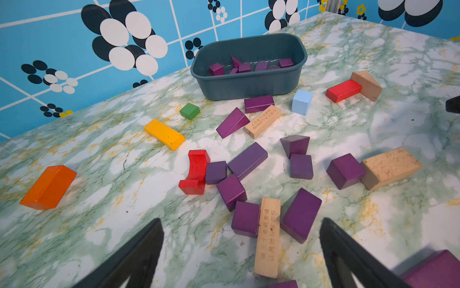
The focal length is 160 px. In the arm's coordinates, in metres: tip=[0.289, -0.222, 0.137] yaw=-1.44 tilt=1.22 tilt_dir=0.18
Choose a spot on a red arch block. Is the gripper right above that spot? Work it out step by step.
Red arch block: at (192, 185)
Spot straight below the gripper: (251, 259)
Gap right in the picture ≈ -0.075 m
Gap up in the picture ≈ 0.075 m
Picture right, in the arm's axes = (cos(yaw), sin(yaw)) = (cos(-1.44), sin(-1.44)) = (0.130, -0.991)
Picture up, in the arm's axes = (-sin(yaw), cos(yaw)) = (0.991, 0.130)
Move = gap right × picture right + gap up × picture up = -0.075 × (0.130, -0.991) + 0.075 × (0.991, 0.130) = (0.065, 0.084) m
Target = tip + move = (0.289, -0.222) + (0.065, 0.084) = (0.354, -0.138) m
Distance to move = √(0.065² + 0.084²) = 0.106 m
Lined up (within 0.02 m)? 0.106 ≥ 0.02, so no
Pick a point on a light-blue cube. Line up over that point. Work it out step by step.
Light-blue cube: at (302, 97)
Spot straight below the gripper: (251, 259)
Gap right in the picture ≈ 0.111 m
Gap up in the picture ≈ 0.223 m
Picture right, in the arm's axes = (cos(yaw), sin(yaw)) = (cos(-1.44), sin(-1.44)) = (0.130, -0.991)
Picture up, in the arm's axes = (-sin(yaw), cos(yaw)) = (0.991, 0.130)
Move = gap right × picture right + gap up × picture up = 0.111 × (0.130, -0.991) + 0.223 × (0.991, 0.130) = (0.235, -0.081) m
Target = tip + move = (0.289, -0.222) + (0.235, -0.081) = (0.524, -0.303) m
Distance to move = √(0.235² + (-0.081)²) = 0.249 m
Lined up already (within 0.02 m)? 0.249 ≥ 0.02, so no
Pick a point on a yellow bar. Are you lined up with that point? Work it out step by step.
Yellow bar: at (171, 138)
Spot straight below the gripper: (251, 259)
Gap right in the picture ≈ -0.138 m
Gap up in the picture ≈ 0.172 m
Picture right, in the arm's axes = (cos(yaw), sin(yaw)) = (cos(-1.44), sin(-1.44)) = (0.130, -0.991)
Picture up, in the arm's axes = (-sin(yaw), cos(yaw)) = (0.991, 0.130)
Move = gap right × picture right + gap up × picture up = -0.138 × (0.130, -0.991) + 0.172 × (0.991, 0.130) = (0.153, 0.159) m
Target = tip + move = (0.289, -0.222) + (0.153, 0.159) = (0.442, -0.063) m
Distance to move = √(0.153² + 0.159²) = 0.221 m
Lined up (within 0.02 m)? 0.221 ≥ 0.02, so no
